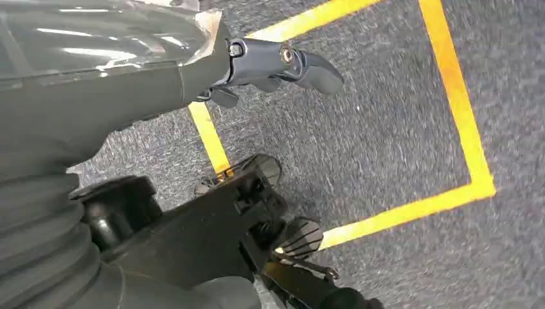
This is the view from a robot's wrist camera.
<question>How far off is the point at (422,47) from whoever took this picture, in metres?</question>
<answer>0.526</answer>
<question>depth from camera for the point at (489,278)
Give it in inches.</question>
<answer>22.0</answer>
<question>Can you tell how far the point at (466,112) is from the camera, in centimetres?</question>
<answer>53.2</answer>
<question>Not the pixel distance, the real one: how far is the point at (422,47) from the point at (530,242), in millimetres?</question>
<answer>445</answer>
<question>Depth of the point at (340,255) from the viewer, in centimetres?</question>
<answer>57.5</answer>
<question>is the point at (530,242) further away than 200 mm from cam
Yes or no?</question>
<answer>yes</answer>
